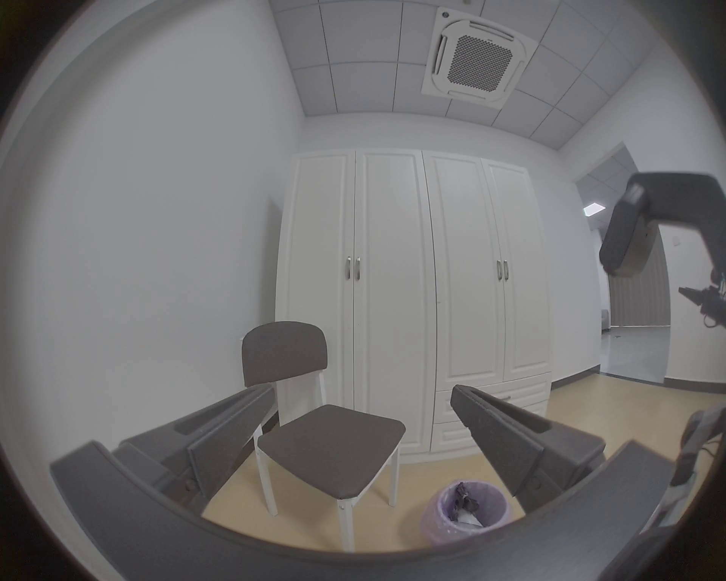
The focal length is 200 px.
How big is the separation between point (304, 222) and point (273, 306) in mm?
682

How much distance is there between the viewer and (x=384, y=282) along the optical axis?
0.930 metres

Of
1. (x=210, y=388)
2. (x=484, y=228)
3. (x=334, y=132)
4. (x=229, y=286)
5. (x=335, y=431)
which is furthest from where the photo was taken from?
(x=334, y=132)

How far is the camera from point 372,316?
3.003 feet

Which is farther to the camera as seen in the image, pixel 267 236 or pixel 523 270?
pixel 267 236

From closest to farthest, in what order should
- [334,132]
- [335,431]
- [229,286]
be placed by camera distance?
1. [335,431]
2. [229,286]
3. [334,132]

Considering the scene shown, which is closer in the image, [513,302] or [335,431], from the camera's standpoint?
[335,431]

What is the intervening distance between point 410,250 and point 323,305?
0.502 m

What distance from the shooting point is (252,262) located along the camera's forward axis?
1069 mm

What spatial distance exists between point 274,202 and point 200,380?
1.231 metres

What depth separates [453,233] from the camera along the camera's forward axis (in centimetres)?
94.5

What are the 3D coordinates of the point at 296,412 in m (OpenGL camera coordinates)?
(-0.340, -0.623, -0.877)

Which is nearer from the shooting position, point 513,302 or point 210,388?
point 210,388

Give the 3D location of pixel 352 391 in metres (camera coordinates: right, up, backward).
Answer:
(-0.051, -0.482, -0.882)

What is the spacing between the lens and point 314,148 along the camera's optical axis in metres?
1.606

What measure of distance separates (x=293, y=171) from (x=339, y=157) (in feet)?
0.921

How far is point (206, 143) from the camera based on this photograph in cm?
58.9

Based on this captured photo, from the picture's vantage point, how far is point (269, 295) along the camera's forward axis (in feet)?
4.229

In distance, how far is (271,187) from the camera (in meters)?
1.231

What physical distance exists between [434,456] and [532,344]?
0.831 metres

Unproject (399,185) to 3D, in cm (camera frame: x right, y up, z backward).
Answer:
(19.8, 57.7, -98.0)

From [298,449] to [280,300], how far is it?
0.669 metres

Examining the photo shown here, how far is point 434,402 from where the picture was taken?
862 millimetres
